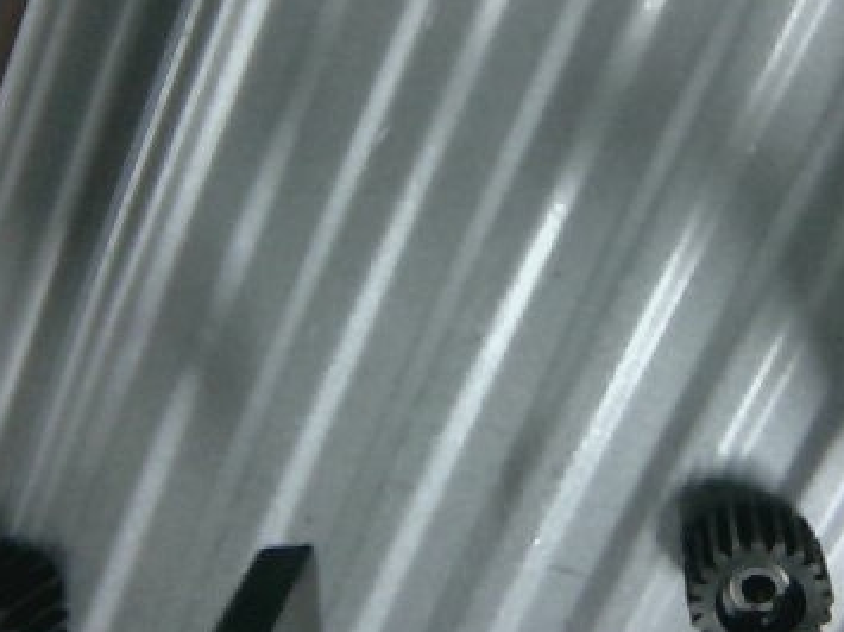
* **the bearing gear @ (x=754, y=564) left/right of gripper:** right
